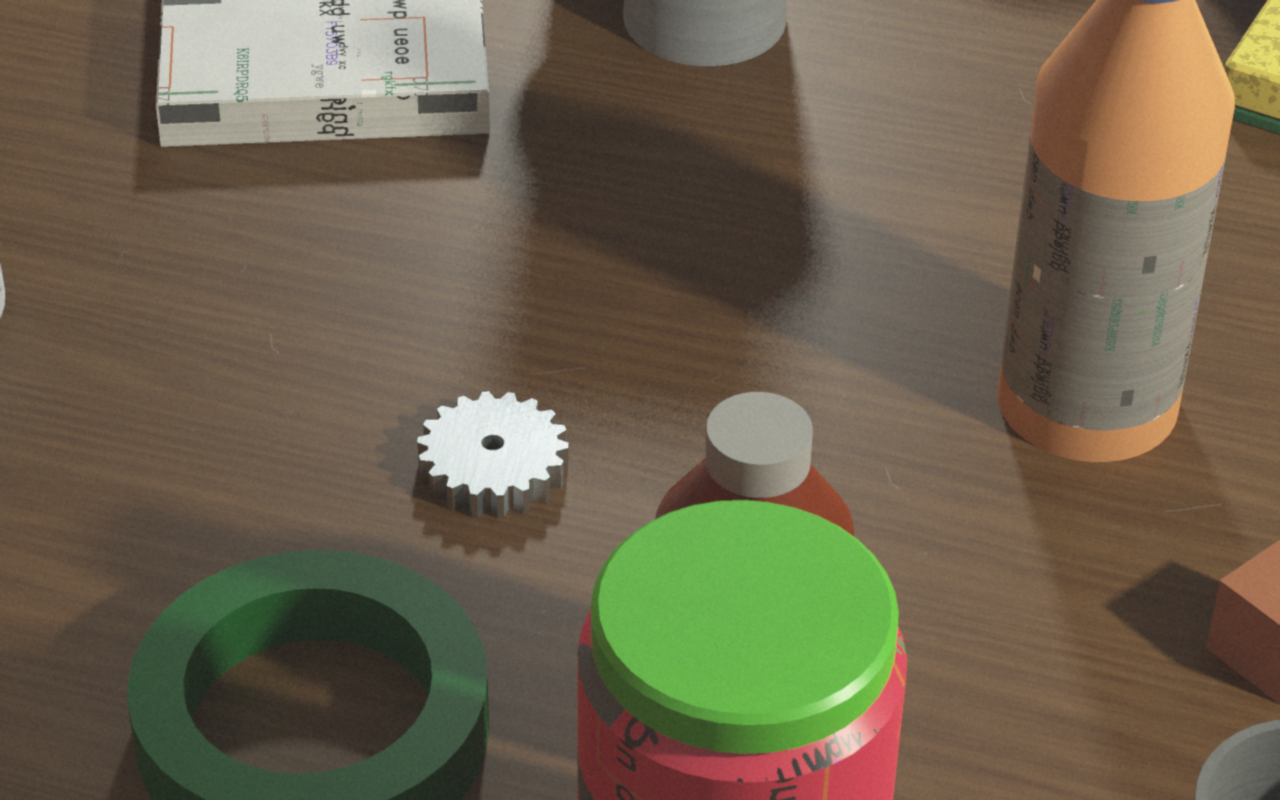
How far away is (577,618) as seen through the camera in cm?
98.3

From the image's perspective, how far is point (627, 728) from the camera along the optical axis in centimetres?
78.3

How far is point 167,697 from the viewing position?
924 millimetres

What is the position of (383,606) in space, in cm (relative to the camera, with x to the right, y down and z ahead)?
(-8.1, 6.5, 95.5)

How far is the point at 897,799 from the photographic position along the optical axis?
0.929 metres

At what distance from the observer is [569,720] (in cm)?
95.1

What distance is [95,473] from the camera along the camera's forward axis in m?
1.029

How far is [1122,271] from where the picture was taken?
982mm

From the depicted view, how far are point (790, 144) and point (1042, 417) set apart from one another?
0.186 metres

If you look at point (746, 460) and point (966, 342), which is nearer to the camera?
point (746, 460)

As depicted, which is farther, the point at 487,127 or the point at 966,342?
the point at 487,127

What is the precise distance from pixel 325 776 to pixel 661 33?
0.406m

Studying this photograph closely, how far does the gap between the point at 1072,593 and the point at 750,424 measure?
7.20 inches

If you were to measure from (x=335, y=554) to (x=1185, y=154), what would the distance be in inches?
11.69

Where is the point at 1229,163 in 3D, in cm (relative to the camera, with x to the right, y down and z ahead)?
(22.6, -9.1, 116.3)

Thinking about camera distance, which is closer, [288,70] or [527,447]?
[527,447]

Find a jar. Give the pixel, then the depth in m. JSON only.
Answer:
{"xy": [740, 662], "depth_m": 0.777}

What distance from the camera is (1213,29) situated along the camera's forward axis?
1227 mm
